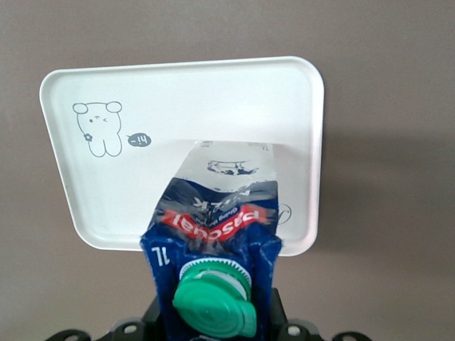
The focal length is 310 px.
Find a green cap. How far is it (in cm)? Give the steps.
Pixel: (211, 297)
Edges: (173, 298), (249, 298)
Apparent size = 249 - 173 = 76 px
Physical size ≈ 3.0 cm
Distance from the camera = focal length × physical size / apparent size = 310 × 3.0 / 76 = 12.2 cm
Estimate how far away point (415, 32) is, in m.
0.28
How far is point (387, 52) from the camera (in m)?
0.29
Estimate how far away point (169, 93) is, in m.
0.33
